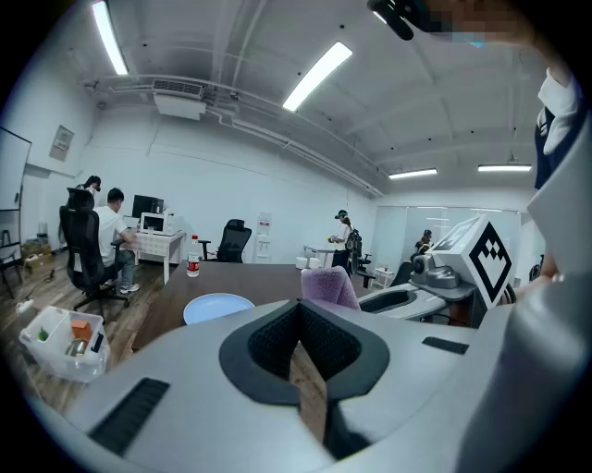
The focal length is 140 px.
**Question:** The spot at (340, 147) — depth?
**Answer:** 3.79m

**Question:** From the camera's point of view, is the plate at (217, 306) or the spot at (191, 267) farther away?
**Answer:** the spot at (191, 267)

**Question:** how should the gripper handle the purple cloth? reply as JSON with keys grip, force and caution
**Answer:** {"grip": "pinch a fold of the fabric between the jaws", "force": "light to moderate", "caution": "lift slowly so it doesn't drag other things along"}

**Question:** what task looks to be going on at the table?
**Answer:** Someone seems to be using hand-held grippers to handle tabletop items, probably the cloth and the plate.

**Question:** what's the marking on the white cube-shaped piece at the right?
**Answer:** It has a black diamond with a white, blocky pattern inside, like a tracking marker.

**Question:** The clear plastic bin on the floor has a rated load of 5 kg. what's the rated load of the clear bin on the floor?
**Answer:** The clear bin is rated for 5 kg.

